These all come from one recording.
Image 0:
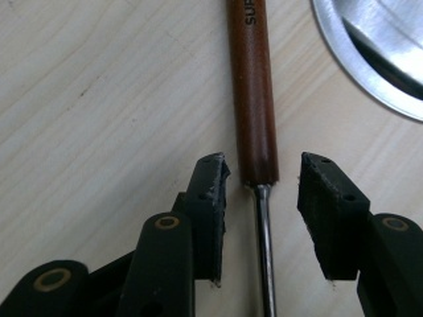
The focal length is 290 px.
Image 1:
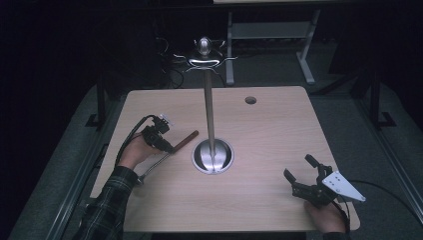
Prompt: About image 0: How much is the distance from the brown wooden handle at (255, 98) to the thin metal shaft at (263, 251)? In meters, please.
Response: 0.069m.

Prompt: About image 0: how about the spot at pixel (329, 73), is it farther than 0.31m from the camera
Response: No.

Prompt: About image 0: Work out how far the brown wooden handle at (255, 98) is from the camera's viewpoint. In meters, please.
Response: 0.126m.

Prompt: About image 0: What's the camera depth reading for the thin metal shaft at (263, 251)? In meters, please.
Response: 0.128m.

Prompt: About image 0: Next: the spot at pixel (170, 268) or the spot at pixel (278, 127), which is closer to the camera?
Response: The spot at pixel (170, 268).

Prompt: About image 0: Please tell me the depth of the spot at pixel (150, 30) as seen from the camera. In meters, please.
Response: 0.139m.

